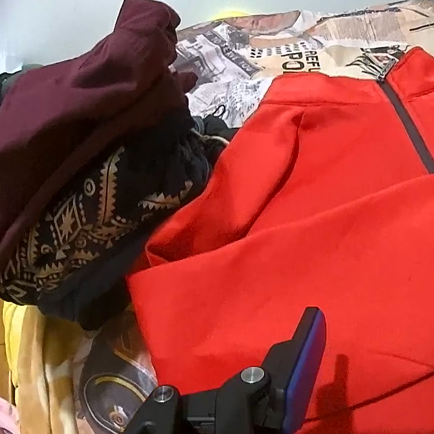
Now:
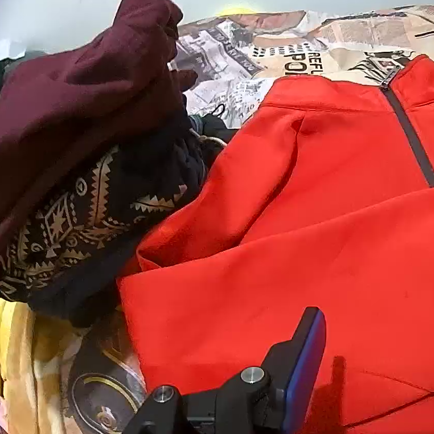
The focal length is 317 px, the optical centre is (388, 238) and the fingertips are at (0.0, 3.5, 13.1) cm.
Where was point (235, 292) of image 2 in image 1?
[242, 283]
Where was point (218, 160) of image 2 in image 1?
[222, 157]
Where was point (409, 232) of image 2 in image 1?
[409, 217]
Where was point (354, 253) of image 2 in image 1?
[356, 239]
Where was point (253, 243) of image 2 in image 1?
[258, 235]
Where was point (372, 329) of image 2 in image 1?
[376, 312]
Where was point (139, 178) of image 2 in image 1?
[146, 175]
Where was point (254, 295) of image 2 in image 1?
[260, 285]
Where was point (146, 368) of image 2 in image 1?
[157, 362]
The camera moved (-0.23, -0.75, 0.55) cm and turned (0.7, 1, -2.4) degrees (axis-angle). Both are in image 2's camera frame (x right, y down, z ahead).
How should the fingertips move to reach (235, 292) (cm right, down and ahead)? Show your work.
Same point in image 1: (242, 283)
Lens distortion: too large to triangulate
Estimated depth ~ 18.8 cm
Right of the camera ~ -10.0 cm
Down from the camera ~ 3.5 cm
Offset = (right, down, depth) - fingertips = (-10.0, 3.5, 18.8) - (0.0, 3.5, 13.1) = (-10.0, 0.0, 5.7) cm
Between the fingers? no
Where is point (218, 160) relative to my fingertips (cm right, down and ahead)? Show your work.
Same point in image 1: (222, 157)
Lens distortion: too large to triangulate
Estimated depth ~ 23.4 cm
Right of the camera ~ -14.3 cm
Down from the camera ~ -6.6 cm
Offset = (right, down, depth) - fingertips = (-14.3, -6.6, 23.4) - (0.0, 3.5, 13.1) = (-14.3, -10.1, 10.3) cm
Between the fingers? no
